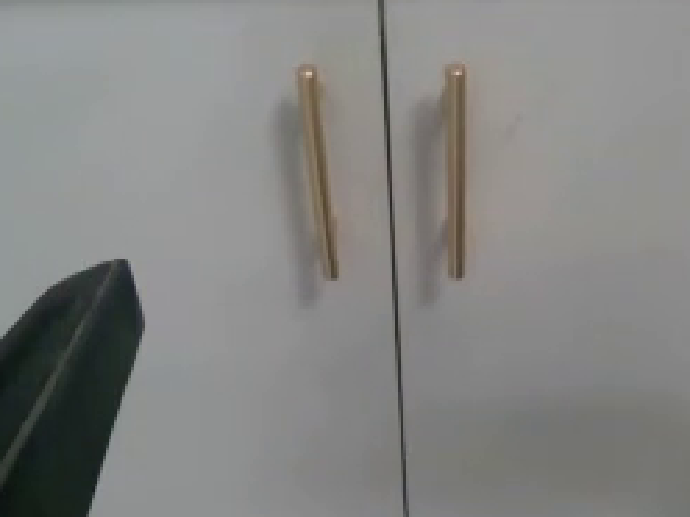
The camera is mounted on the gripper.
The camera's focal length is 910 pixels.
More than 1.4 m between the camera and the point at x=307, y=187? no
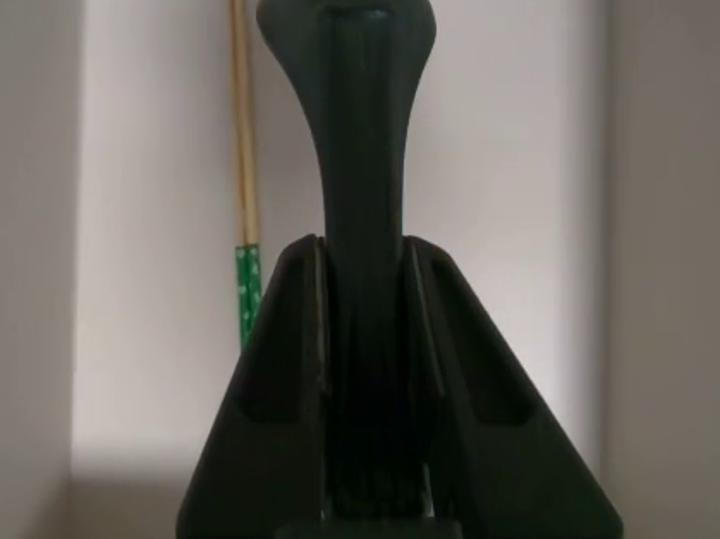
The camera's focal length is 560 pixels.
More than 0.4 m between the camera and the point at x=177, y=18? no
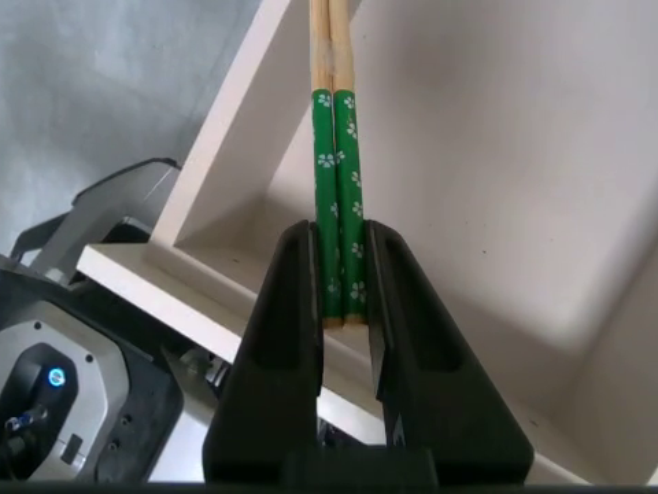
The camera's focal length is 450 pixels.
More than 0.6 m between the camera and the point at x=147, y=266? no
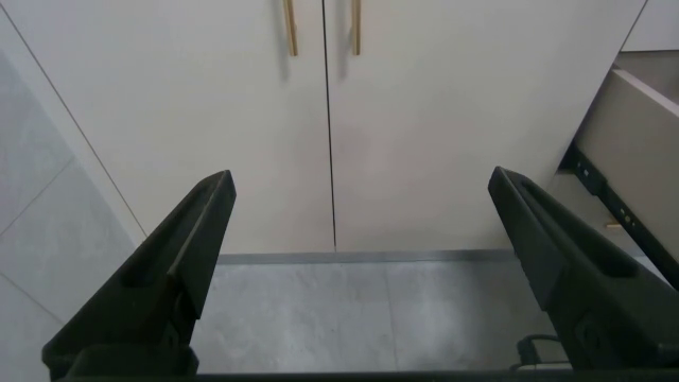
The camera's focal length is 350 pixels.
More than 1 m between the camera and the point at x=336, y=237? no
